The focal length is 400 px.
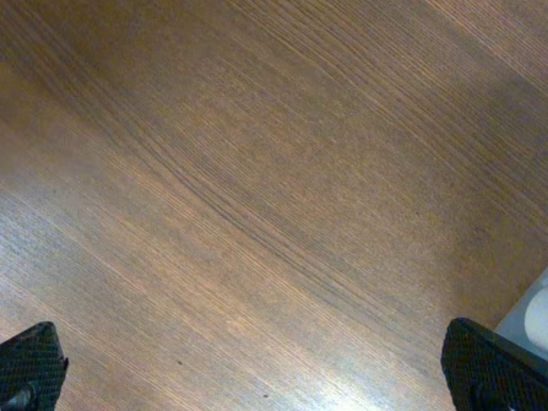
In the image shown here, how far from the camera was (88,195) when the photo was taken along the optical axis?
373mm

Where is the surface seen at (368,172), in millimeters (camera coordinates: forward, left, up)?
(372, -87, 31)

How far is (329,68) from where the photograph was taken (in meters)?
0.363

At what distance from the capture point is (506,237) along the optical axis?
1.241 ft

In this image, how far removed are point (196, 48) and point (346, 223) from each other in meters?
0.213

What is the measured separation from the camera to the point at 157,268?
0.380m

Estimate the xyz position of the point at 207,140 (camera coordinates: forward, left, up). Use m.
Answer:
(0.368, 0.062, 0.060)

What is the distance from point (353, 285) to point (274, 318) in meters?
0.083

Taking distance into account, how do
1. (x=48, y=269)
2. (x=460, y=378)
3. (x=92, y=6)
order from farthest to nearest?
(x=48, y=269)
(x=92, y=6)
(x=460, y=378)

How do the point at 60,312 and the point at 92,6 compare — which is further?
the point at 60,312

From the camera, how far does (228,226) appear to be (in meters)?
0.376

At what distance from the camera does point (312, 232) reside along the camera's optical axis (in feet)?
1.237

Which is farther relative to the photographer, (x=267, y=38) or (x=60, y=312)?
(x=60, y=312)

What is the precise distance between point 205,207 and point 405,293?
8.11 inches

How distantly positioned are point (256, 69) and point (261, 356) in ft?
0.896

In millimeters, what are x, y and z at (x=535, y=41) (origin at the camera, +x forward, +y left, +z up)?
(361, -234, 147)

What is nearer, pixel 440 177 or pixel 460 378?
pixel 460 378

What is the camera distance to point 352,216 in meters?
0.376

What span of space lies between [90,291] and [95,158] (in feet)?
0.424

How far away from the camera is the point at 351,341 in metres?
0.388

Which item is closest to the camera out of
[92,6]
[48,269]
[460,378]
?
[460,378]

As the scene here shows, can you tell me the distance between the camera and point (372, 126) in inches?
14.48

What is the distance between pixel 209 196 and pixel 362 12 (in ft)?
0.714
